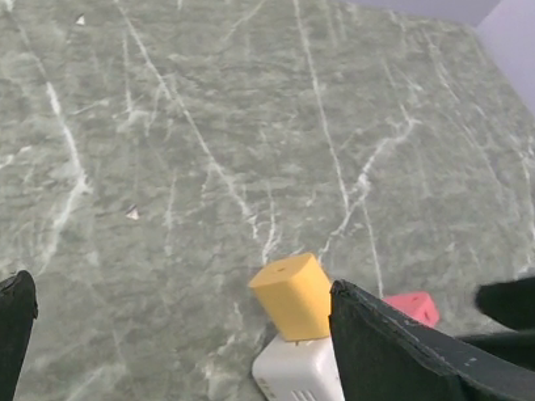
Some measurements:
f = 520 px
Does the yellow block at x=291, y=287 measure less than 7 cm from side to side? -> Yep
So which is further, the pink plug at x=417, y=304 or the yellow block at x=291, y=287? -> The pink plug is further away.
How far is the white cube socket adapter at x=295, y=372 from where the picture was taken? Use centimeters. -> Depth: 28.8 cm.
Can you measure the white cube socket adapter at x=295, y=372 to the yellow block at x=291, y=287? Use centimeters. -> Roughly 4.8 cm.
